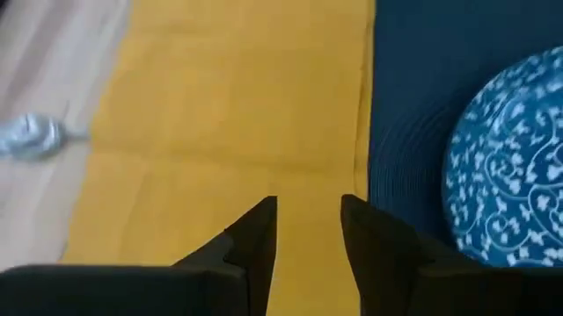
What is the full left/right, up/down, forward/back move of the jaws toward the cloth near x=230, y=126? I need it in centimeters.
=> 5.5 cm to the left, then 0.1 cm up, then 13.3 cm forward
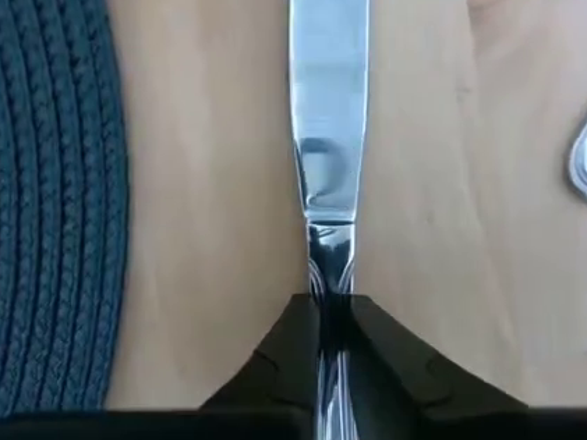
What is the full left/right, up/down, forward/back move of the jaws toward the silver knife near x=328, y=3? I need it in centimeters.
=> 0.1 cm to the left, then 7.0 cm up, then 2.1 cm forward
